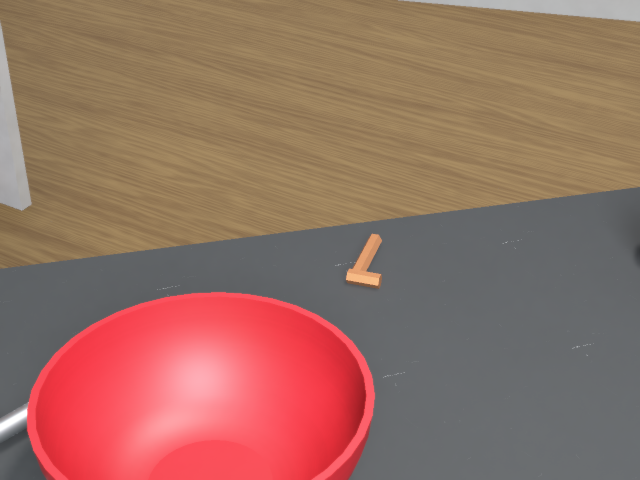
The spot at pixel x=351, y=216 from the spot at pixel x=633, y=64, distance?
[a] 2 ft
[b] 4 ft
-> [b] 4 ft
Would you say the hex key at x=363, y=264 lies more than 4 ft from where the camera is?
[a] Yes
[b] No
-> [b] No
Is distance camera to the spot at pixel x=387, y=381 smaller than 3 ft?
[a] No
[b] Yes
-> [b] Yes
depth from camera for the spot at pixel x=364, y=216
[a] 6 ft
[b] 10 ft
-> [b] 10 ft
Judge whether the spot at pixel x=112, y=110 lies more than 8 ft away from the camera.
[a] No
[b] Yes
-> [b] Yes
Say whether the spot at pixel x=633, y=64 is located less than 4.8 ft from the camera that shot this.
[a] No
[b] Yes
-> [a] No
The spot at pixel x=99, y=348 vs the spot at pixel x=351, y=216, which is nearer the lens?
[a] the spot at pixel x=99, y=348
[b] the spot at pixel x=351, y=216
-> [a] the spot at pixel x=99, y=348
